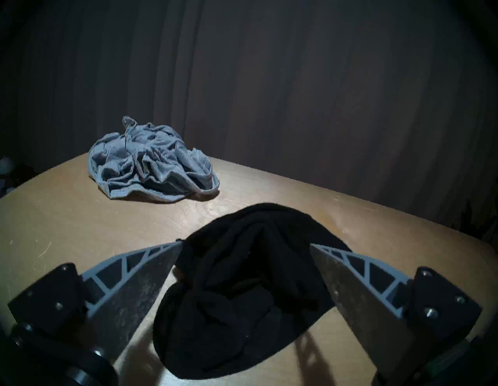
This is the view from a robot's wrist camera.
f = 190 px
<question>The black garment @ (253,292) vs the grey garment @ (147,160), which is nearer the lens?</question>
<answer>The black garment.</answer>
<question>How far should the jaws open to grab the black garment @ (253,292)? No need to be exact.</question>
<answer>11 centimetres.</answer>
